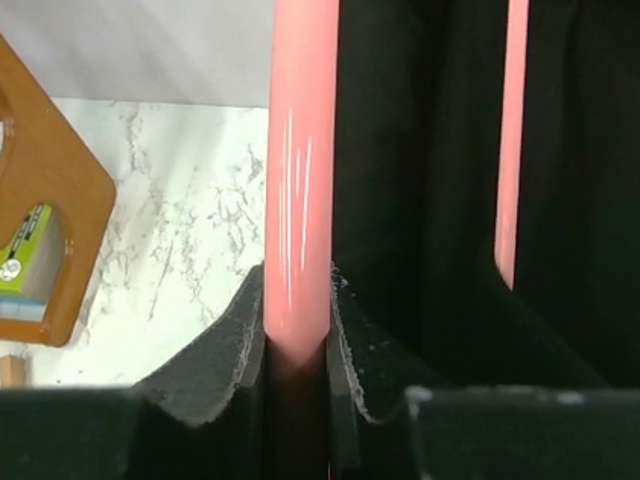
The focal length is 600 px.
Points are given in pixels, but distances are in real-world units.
The spot at pixel (316, 49) is how far from the spot at pixel (620, 451)? No need to be exact.
Answer: 0.08 meters
Check whether the distance from the camera to the spot at pixel (43, 5) exceeds 1.2 meters. Reply YES or NO.
Answer: NO
Compare the depth of the spot at pixel (184, 97) and the spot at pixel (620, 451). Which is farther?
Answer: the spot at pixel (184, 97)
Which of the spot at pixel (286, 263) and the spot at pixel (101, 228) is the camera farther from?
Answer: the spot at pixel (101, 228)
In this photo, does the spot at pixel (294, 227) lie less than 0.24 meters from the point the shot was taken from? Reply YES or NO.
Answer: YES
Give the depth of the spot at pixel (316, 49) relative to the camera. No need to be exact.
Answer: 0.10 meters
